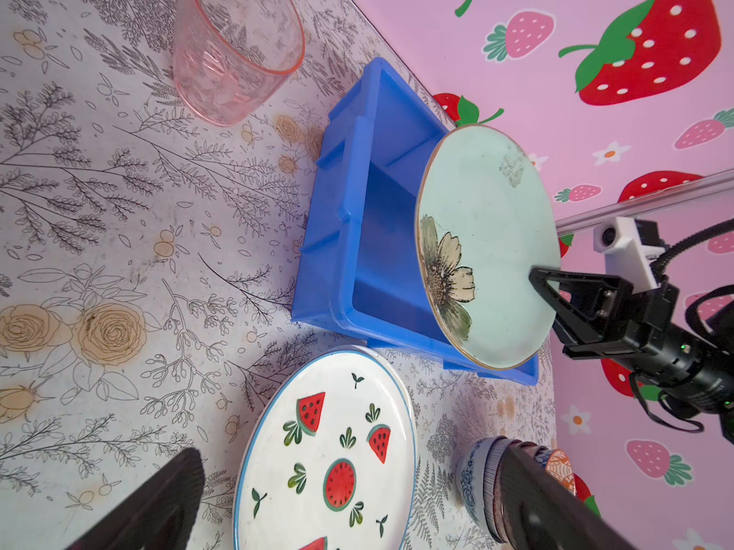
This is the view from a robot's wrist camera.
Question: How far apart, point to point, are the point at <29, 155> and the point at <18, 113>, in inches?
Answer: 1.0

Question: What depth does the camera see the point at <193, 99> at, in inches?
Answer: 9.8

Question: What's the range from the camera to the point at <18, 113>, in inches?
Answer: 7.4

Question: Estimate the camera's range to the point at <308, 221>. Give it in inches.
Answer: 12.6

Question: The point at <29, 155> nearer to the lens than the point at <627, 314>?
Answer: Yes

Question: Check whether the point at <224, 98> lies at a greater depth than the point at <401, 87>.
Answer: No

